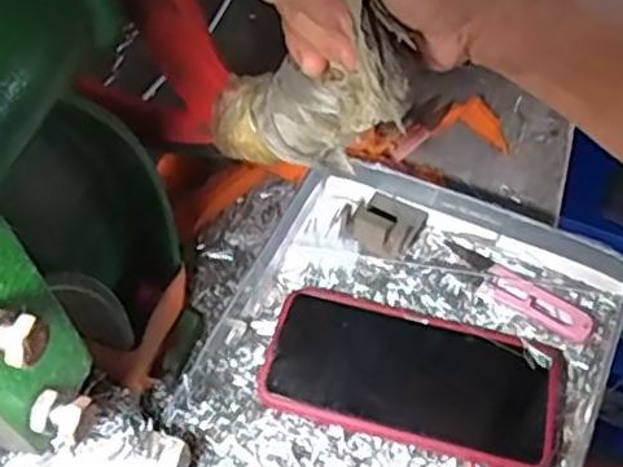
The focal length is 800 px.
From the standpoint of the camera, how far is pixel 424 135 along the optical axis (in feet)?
1.83

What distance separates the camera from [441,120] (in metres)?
0.57

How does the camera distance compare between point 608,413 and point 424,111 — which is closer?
point 424,111

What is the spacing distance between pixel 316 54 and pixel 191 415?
0.21m

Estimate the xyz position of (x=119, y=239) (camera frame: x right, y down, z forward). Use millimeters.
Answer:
(-106, 4, 445)

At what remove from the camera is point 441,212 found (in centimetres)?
51.3

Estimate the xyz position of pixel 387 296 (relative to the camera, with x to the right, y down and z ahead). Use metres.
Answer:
(0.047, 0.039, 0.488)

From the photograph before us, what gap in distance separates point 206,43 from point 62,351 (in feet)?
0.54

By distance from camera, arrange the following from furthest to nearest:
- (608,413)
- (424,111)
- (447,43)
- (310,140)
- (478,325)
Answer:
(608,413) > (424,111) > (478,325) > (310,140) > (447,43)

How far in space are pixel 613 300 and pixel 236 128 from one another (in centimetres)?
26.1

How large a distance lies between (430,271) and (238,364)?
0.440ft

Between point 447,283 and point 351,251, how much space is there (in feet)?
0.21

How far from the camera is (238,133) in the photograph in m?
0.39

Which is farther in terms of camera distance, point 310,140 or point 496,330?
point 496,330

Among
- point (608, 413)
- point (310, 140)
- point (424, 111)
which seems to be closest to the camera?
point (310, 140)

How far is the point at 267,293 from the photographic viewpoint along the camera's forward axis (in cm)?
49.4

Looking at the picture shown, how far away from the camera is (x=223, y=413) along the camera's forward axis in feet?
1.42

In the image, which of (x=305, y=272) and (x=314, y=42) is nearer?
(x=314, y=42)

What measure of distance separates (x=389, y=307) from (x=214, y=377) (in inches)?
4.38

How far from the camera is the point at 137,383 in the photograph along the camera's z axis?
405 mm

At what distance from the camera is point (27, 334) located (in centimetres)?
21.2

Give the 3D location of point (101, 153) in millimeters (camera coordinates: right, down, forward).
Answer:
(-101, -39, 384)

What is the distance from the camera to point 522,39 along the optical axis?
0.29 metres
